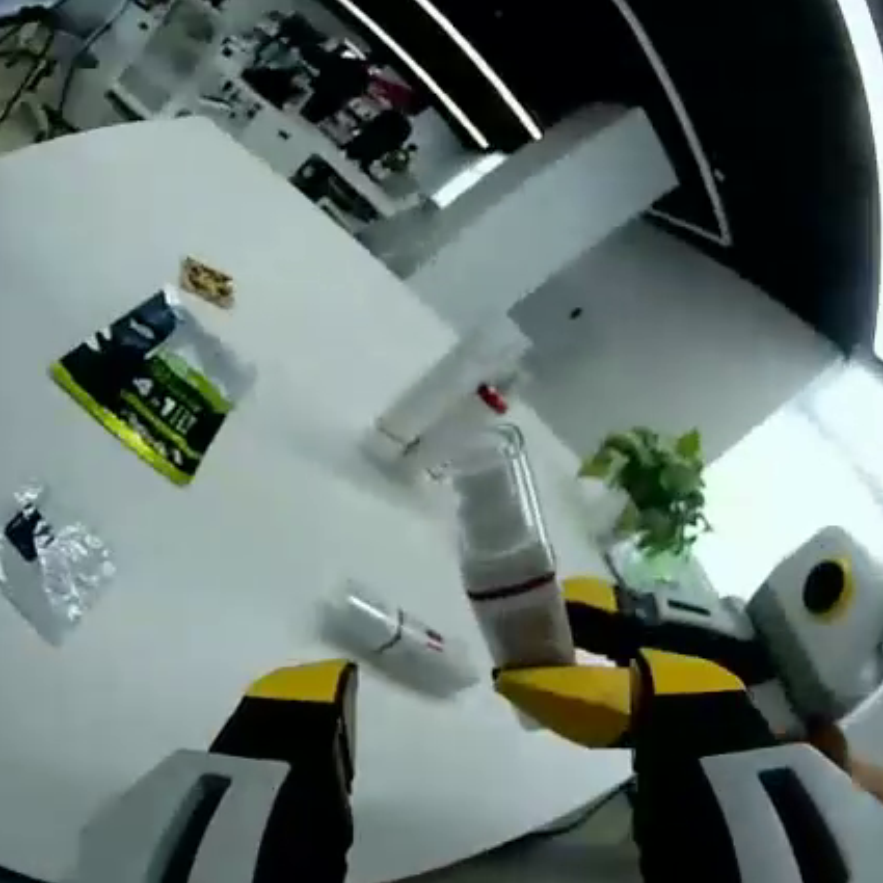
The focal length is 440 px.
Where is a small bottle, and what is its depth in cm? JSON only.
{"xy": [507, 557], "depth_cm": 11.8}
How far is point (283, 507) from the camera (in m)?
0.27
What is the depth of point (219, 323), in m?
0.32
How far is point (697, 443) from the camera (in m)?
1.12
